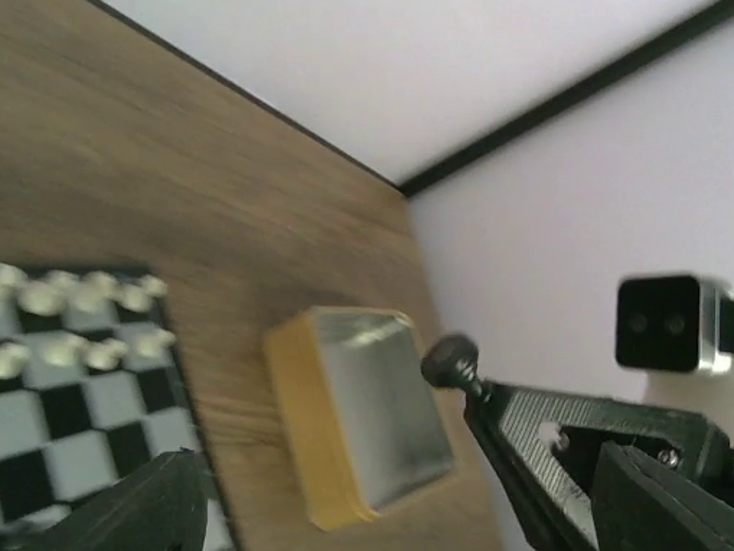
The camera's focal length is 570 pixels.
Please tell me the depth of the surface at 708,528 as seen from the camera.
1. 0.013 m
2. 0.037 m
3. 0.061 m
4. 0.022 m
3
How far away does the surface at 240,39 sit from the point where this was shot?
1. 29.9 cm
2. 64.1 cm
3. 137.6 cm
2
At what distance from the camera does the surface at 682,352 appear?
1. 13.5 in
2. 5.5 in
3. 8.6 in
3
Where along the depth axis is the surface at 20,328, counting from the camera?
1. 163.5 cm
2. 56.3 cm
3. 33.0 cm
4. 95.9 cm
3
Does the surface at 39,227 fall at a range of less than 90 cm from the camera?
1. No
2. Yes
2
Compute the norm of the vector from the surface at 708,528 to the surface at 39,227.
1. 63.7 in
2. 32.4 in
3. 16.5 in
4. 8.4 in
3
